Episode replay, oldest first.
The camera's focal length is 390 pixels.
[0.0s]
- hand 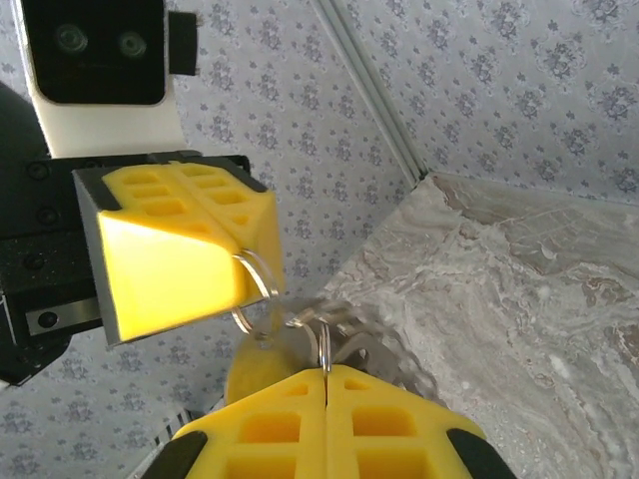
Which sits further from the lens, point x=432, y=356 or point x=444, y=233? point x=444, y=233
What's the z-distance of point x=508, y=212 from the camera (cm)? 67.5 centimetres
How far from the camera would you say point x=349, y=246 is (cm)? 90.1 centimetres
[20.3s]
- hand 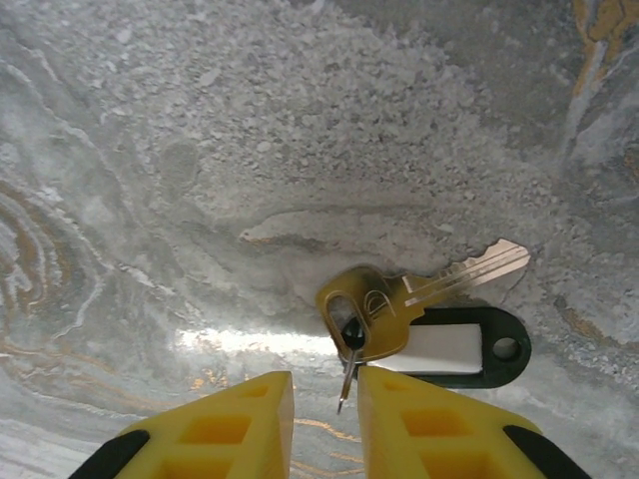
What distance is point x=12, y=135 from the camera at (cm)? 10.5 centimetres
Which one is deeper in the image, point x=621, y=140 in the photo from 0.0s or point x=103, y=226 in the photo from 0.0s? point x=621, y=140 in the photo from 0.0s
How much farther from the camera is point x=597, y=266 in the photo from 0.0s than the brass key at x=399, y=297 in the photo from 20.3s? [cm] 42.6 centimetres
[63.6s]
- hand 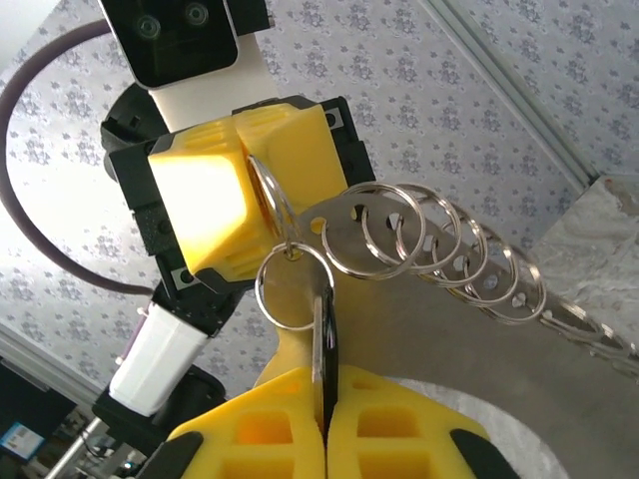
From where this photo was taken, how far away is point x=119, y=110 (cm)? 22.0 centimetres
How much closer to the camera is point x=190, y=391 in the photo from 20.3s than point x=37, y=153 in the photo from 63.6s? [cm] 57.8 centimetres
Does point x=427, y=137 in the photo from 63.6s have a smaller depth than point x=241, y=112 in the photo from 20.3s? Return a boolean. false
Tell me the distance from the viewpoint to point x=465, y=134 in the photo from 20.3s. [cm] 8.7 centimetres
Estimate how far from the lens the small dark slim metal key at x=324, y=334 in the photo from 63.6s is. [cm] 8.3 centimetres
